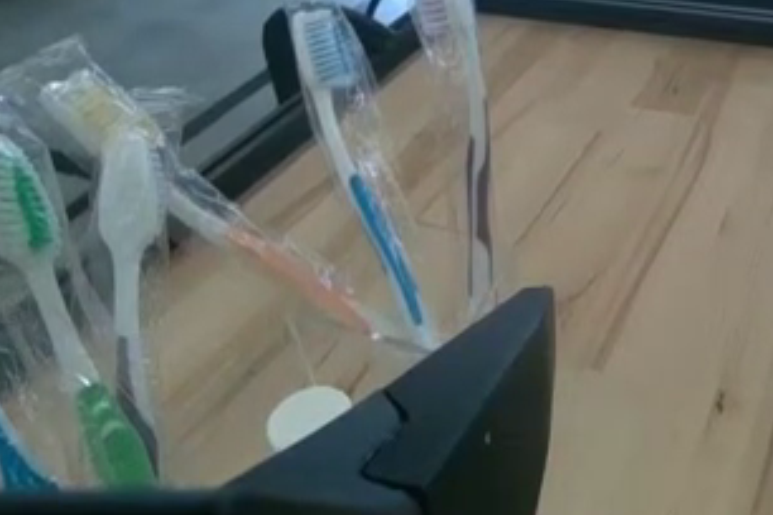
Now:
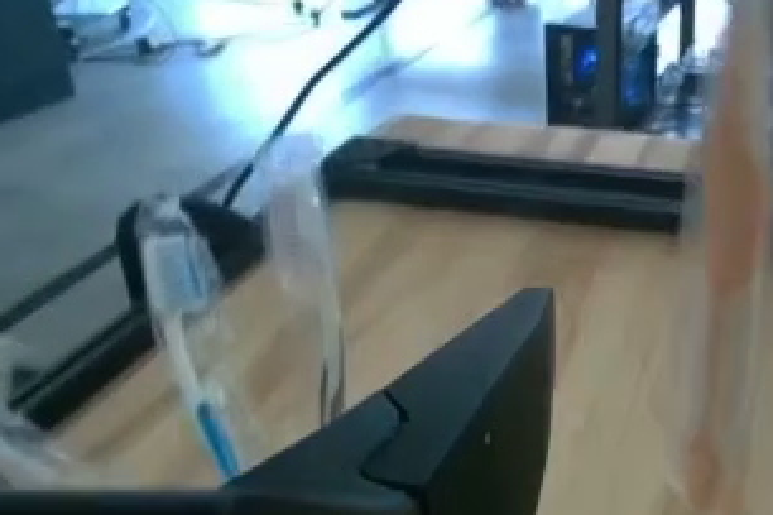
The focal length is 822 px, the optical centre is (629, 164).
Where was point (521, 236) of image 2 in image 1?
[652, 50]
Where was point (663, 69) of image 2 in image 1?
out of view
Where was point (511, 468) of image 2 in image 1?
on the gripper
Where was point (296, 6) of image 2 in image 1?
out of view
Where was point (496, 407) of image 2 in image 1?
on the gripper
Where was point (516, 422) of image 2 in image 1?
on the gripper
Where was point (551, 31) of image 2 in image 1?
out of view
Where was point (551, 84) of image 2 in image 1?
out of view
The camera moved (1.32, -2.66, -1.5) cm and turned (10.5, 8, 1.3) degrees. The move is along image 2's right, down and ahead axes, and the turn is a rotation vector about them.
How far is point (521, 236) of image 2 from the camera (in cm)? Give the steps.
Match in image 1: (652, 50)
Lens distortion: small
Without the rotation = (652, 50) rotated by (-10.5, -8, -1.3) degrees = (536, 202)
Disparity in y = 202 - 236 = -34 px
Pixels from centre = 202 - 164 = 38 px
Depth = (focal length × move down - pixels from centre × move ahead) / disparity = (822 × (-2.66) - 38 × (-1.5)) / (-34) = (-2186.52 - (-57)) / (-34) = -2129.52 / (-34) = 62.6 cm
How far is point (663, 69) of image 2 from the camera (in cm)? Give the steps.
Match in image 1: out of view, so can't triangulate
Estimated depth ≈ 282.9 cm
